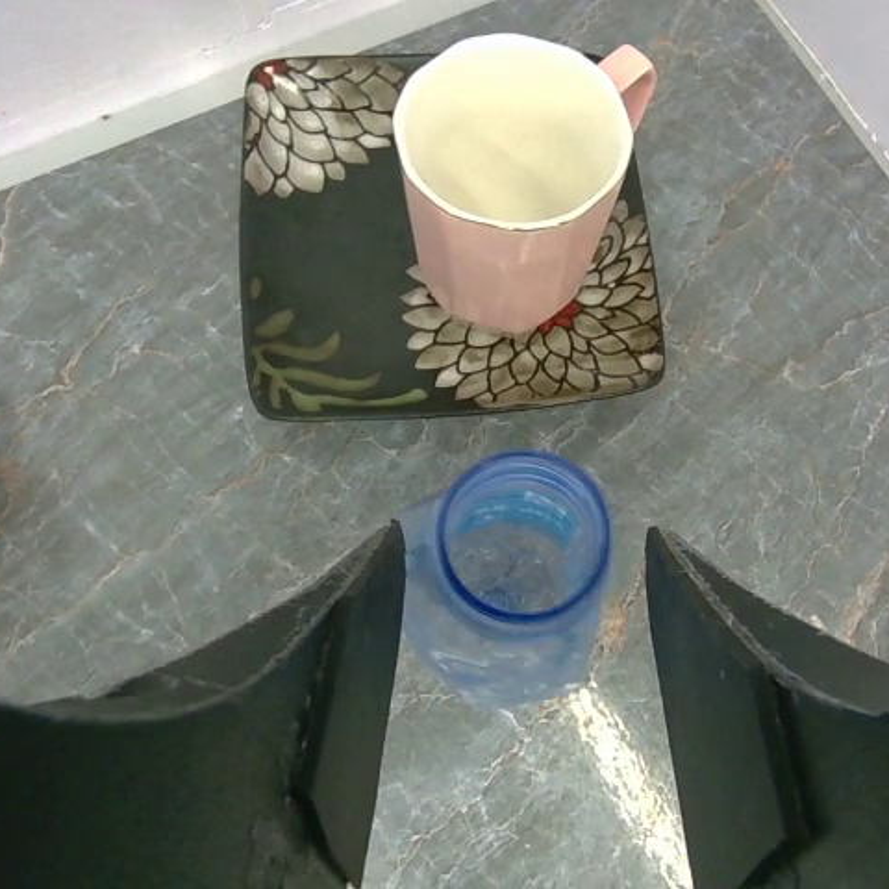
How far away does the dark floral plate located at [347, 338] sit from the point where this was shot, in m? 0.34 meters
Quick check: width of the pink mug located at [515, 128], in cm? 8 centimeters
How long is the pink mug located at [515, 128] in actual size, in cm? 11 centimeters
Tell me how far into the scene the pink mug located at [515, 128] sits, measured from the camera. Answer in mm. 279 millimeters
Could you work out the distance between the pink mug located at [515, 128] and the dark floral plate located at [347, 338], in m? 0.13 meters
